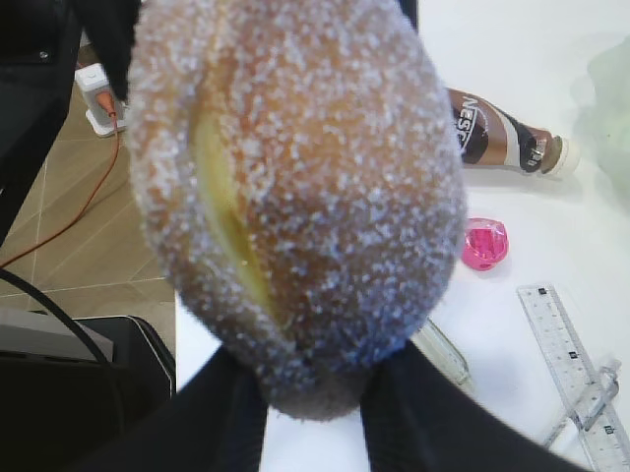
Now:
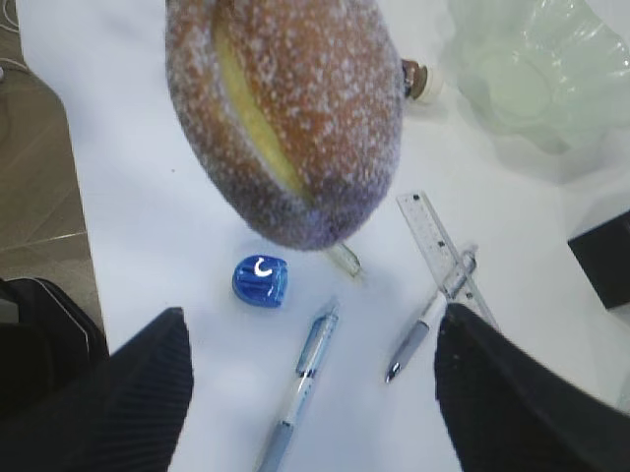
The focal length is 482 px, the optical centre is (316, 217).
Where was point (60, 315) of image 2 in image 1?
[149, 357]
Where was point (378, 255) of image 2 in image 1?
[491, 359]
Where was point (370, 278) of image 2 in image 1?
[480, 388]
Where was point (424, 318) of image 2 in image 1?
[549, 450]
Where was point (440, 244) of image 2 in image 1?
[571, 355]
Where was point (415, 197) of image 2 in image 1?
[541, 290]
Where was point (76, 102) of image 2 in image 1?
hidden
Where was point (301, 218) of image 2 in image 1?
moved
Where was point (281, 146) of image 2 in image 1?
moved
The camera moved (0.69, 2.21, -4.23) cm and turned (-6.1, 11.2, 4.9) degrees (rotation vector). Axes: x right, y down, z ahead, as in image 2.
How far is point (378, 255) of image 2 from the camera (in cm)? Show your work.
In image 1: (491, 359)
Lens distortion: small
With the camera's turn undone = (491, 359) rotated by (6.1, -11.2, -4.9) degrees = (396, 289)
Parallax in y = 289 - 255 = 34 px
Pixels from centre = 289 - 217 = 72 px
Depth = (focal length * move down - pixels from centre * move ahead) / parallax = (482 * 2.21 - 72 * (-4.23)) / 34 = (1065.22 - (-304.56)) / 34 = 1369.78 / 34 = 40.3 cm
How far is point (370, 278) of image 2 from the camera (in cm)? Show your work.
In image 1: (480, 388)
Lens distortion: small
With the camera's turn undone = (480, 388) rotated by (6.1, -11.2, -4.9) degrees = (388, 316)
Parallax in y = 316 - 278 = 38 px
Pixels from centre = 316 - 217 = 99 px
Depth = (focal length * move down - pixels from centre * move ahead) / parallax = (482 * 2.21 - 99 * (-4.23)) / 38 = (1065.22 - (-418.77)) / 38 = 1483.99 / 38 = 39.1 cm
